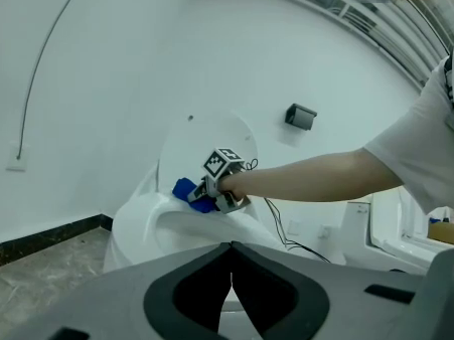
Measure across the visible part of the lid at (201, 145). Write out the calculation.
True span: about 38.2 cm
Opposite edges: (159, 159), (251, 131)
Span in pixels = sqrt((251 - 159)^2 + (159 - 131)^2) = 96 px
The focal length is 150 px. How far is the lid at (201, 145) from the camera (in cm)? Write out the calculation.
Depth = focal length * true span / span in pixels = 150 * 38.2 / 96 = 59.7 cm
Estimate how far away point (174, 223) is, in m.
0.442
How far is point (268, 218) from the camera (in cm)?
90.5
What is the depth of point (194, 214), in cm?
44.1
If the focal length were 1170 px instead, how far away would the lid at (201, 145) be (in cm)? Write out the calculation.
Depth = focal length * true span / span in pixels = 1170 * 38.2 / 96 = 465.6 cm
